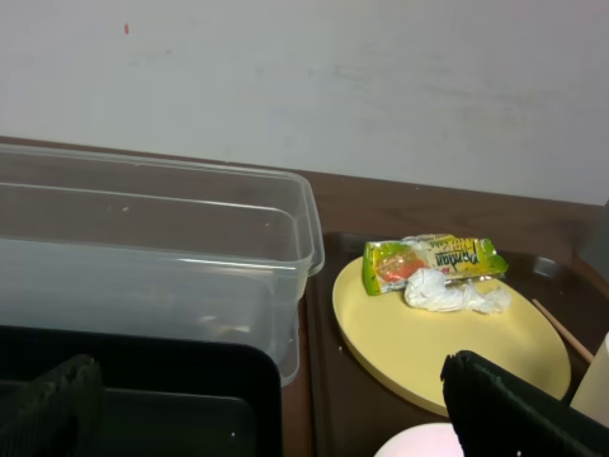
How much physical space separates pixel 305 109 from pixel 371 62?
0.10m

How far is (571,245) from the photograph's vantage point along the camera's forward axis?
0.54 metres

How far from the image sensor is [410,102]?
1.862ft

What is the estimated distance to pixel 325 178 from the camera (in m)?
0.60

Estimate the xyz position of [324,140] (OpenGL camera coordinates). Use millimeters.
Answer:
(26, 124, -585)

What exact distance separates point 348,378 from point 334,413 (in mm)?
32

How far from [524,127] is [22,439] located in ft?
2.18

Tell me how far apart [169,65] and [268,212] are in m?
0.29

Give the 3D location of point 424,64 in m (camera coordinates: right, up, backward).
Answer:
(0.153, 0.212, -0.544)

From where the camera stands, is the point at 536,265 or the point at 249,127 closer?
the point at 536,265

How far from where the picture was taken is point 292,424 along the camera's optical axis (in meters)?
0.26

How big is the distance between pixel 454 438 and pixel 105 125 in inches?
21.45

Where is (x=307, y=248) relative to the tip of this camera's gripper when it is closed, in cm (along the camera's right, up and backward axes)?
(1.0, 2.1, -18.2)

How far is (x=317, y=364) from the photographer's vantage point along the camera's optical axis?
0.30 metres

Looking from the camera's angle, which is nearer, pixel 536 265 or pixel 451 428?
pixel 451 428

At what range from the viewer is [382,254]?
1.282 ft

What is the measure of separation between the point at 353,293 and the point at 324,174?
277 mm

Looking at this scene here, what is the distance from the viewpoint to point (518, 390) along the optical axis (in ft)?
0.24

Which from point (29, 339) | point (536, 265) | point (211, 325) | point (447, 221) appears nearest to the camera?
point (29, 339)

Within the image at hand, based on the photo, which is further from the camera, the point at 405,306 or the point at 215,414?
the point at 405,306

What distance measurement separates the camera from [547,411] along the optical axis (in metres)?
0.07

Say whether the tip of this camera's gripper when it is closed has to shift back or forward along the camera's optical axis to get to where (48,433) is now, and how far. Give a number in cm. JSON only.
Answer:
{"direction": "back", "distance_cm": 2.0}

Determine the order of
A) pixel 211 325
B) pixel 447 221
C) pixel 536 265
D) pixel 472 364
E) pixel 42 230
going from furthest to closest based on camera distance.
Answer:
pixel 447 221
pixel 536 265
pixel 42 230
pixel 211 325
pixel 472 364

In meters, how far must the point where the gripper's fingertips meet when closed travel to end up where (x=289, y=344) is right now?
0.22

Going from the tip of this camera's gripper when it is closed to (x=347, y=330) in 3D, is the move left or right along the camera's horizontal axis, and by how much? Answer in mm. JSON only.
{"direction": "right", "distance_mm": 42}

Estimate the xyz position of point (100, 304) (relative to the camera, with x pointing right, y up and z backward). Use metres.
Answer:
(-0.132, -0.049, -0.256)

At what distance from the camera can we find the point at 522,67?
55.7cm
